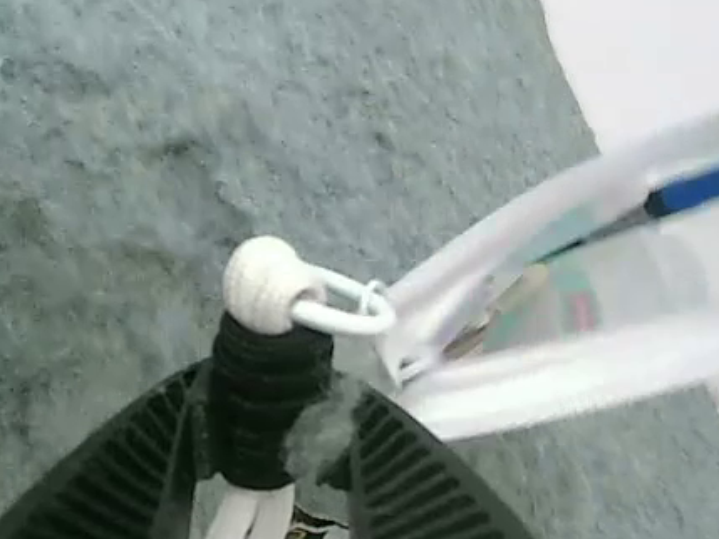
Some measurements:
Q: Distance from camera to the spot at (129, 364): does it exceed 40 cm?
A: nope
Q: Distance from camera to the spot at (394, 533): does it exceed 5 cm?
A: yep
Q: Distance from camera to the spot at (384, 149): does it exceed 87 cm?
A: nope
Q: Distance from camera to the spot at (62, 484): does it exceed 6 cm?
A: yep
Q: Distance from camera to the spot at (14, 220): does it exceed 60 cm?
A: nope
